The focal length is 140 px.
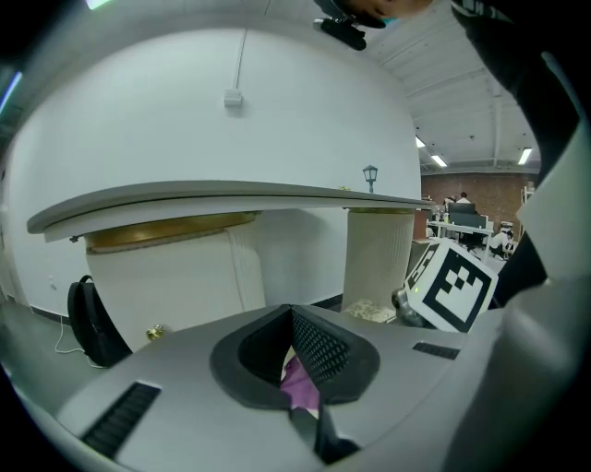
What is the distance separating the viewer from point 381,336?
0.057 meters

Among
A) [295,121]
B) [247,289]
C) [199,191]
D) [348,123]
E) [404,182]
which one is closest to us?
[199,191]

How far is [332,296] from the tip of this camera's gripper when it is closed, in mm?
972

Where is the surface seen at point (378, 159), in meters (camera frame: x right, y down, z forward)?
(0.636, -0.580, 0.875)

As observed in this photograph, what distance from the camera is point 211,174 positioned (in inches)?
21.44

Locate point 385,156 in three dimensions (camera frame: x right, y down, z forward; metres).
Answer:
(0.732, -0.636, 0.901)

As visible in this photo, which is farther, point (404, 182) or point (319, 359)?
point (404, 182)

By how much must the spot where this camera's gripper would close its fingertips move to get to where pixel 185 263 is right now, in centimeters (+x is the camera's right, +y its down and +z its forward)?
(-14.2, -2.0, 3.6)

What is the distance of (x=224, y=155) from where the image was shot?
549 mm

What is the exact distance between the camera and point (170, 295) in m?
0.133

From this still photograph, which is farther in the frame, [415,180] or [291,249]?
[415,180]

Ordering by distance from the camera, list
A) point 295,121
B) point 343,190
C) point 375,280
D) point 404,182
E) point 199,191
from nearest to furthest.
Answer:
point 199,191 < point 343,190 < point 375,280 < point 295,121 < point 404,182

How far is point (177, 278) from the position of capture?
0.140 m

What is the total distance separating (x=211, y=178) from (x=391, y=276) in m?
0.855

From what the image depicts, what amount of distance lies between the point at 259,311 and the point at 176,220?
0.142 m

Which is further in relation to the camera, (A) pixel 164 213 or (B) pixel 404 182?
(B) pixel 404 182

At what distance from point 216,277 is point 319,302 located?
2.853ft

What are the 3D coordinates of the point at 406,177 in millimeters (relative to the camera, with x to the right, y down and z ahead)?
(1073, -556, 1050)

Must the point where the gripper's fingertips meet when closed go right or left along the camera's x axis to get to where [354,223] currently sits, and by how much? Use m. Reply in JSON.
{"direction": "right", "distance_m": 0.237}

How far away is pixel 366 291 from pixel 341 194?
0.496 metres

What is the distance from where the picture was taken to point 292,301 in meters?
0.834

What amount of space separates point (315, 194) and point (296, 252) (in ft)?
2.016

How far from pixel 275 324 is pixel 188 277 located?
13.8 cm

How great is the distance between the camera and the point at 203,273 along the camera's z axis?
0.166 metres

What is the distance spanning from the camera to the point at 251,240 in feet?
0.883

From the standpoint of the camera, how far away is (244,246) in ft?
0.773

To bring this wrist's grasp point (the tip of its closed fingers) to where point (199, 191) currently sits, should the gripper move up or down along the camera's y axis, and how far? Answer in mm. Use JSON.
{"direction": "up", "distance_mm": 88}
